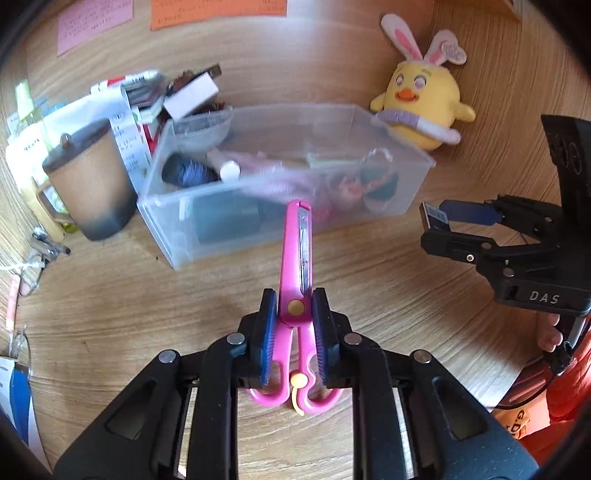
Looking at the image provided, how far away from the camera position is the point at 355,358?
0.227 ft

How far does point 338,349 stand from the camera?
7.3cm

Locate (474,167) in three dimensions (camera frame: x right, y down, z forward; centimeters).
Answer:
(34.8, -13.8, 32.4)

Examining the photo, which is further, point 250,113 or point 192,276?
point 250,113

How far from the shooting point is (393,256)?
0.668 feet

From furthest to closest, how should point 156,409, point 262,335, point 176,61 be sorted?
1. point 176,61
2. point 262,335
3. point 156,409

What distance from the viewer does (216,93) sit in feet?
0.805

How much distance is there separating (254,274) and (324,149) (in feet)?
0.749

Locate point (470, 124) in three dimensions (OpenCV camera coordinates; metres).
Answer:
(0.336, -0.219, 0.296)

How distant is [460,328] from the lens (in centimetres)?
15.2

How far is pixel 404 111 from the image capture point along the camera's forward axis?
0.958 ft

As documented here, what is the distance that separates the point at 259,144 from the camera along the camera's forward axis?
0.948 feet

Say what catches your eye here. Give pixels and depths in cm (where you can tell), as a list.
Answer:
- yellow chick plush (424, 99): 27.3 cm
- brown cup (88, 184)
- clear plastic bin (417, 166)
- pink scissors (296, 258): 12.2 cm

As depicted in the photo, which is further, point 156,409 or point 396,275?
point 396,275

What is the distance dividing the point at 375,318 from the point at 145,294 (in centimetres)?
19.3

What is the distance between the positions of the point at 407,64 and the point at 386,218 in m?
0.310

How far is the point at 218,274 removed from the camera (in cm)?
18.1

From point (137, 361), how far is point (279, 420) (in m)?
0.113
